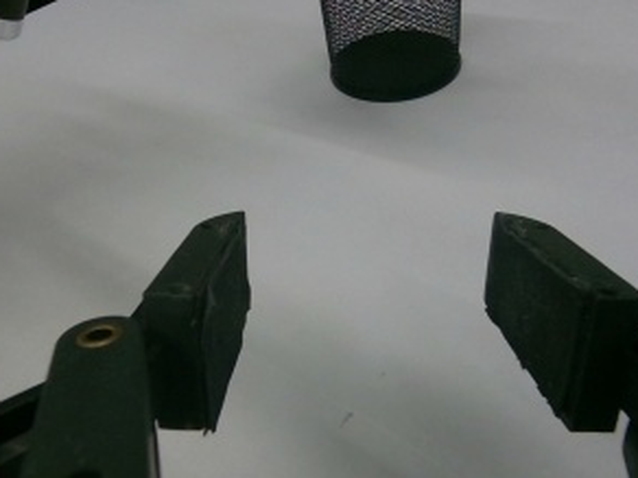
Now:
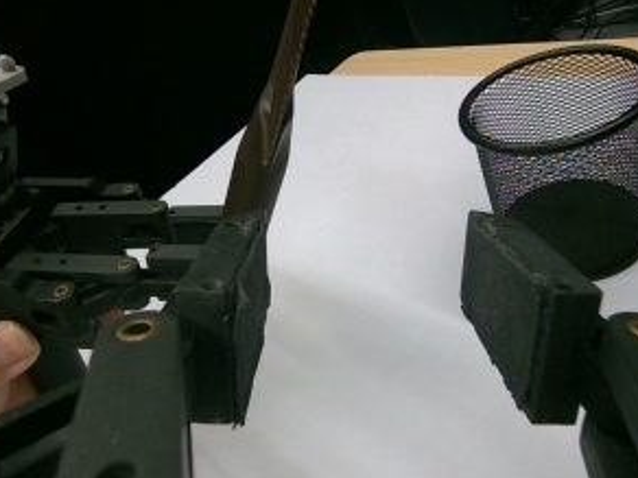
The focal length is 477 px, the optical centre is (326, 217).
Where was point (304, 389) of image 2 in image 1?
[114, 186]
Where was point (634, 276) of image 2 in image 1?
[440, 96]
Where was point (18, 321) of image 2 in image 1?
out of view
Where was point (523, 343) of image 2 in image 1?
on the gripper
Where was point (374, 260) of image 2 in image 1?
[208, 89]
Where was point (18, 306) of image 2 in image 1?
out of view
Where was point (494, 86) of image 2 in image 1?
out of view
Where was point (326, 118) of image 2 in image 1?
out of view
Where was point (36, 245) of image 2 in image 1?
out of view
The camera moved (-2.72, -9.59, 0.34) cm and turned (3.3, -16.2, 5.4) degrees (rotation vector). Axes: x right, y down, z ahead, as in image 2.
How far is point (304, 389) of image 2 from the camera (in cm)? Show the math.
In image 1: (114, 186)
Lens distortion: small
With the camera's turn undone = (114, 186) rotated by (-3.3, 16.2, -5.4) degrees = (260, 227)
Shift in y = 227 - 389 = -162 px
Pixels from centre = 227 - 217 = 10 px
Depth = (focal length * move down - pixels from centre * move ahead) / shift = (477 * (-9.59) - 10 * 0.34) / (-162) = (-4574.43 - 3.4) / (-162) = -4577.83 / (-162) = 28.3 cm
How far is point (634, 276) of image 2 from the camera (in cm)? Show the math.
In image 1: (440, 96)
Lens distortion: small
With the camera's turn undone = (440, 96) rotated by (-3.3, 16.2, -5.4) degrees = (582, 95)
Shift in y = 95 - 276 = -181 px
Pixels from centre = 95 - 217 = -122 px
Depth = (focal length * move down - pixels from centre * move ahead) / shift = (477 * (-9.59) - (-122) * 0.34) / (-181) = (-4574.43 - (-41.48)) / (-181) = -4532.95 / (-181) = 25.0 cm
